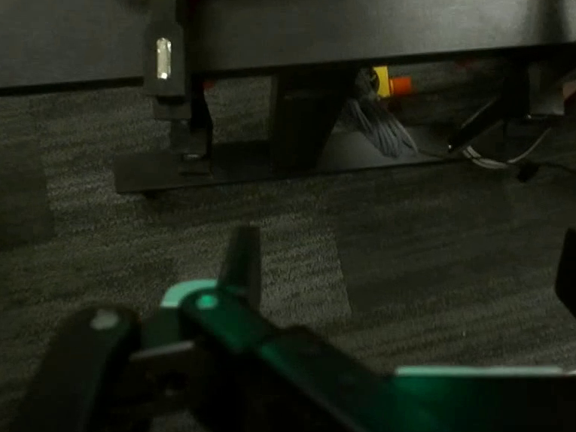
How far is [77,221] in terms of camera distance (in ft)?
3.73

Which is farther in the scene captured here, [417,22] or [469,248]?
[469,248]

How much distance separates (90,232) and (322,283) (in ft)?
1.57

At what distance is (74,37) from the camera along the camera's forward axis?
381mm

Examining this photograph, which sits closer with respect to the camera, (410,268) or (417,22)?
(417,22)

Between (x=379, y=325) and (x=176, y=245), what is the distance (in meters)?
0.44

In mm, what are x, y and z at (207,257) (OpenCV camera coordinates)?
(-163, 84, 1128)

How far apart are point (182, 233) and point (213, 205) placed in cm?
8.5

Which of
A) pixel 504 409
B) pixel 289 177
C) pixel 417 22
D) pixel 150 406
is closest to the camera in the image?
pixel 504 409

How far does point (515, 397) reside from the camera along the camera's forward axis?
88mm

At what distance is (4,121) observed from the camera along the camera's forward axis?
1.17 meters

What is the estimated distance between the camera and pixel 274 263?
3.686 feet

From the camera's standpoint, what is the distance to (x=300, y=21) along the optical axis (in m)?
0.38

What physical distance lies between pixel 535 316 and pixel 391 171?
1.369 feet

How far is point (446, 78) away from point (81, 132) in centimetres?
78.3

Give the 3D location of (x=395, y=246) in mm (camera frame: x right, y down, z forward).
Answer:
(222, 63, 1126)

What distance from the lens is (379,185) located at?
3.760ft

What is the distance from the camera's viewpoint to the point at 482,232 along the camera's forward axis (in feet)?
3.71

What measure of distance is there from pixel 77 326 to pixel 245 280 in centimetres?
3.8

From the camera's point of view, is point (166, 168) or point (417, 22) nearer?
point (417, 22)

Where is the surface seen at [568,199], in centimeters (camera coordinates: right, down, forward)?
(59.0, -3.6, 114.1)

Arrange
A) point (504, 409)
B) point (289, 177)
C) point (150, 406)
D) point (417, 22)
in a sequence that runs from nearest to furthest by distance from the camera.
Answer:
point (504, 409) → point (150, 406) → point (417, 22) → point (289, 177)

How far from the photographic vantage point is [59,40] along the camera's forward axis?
380 mm
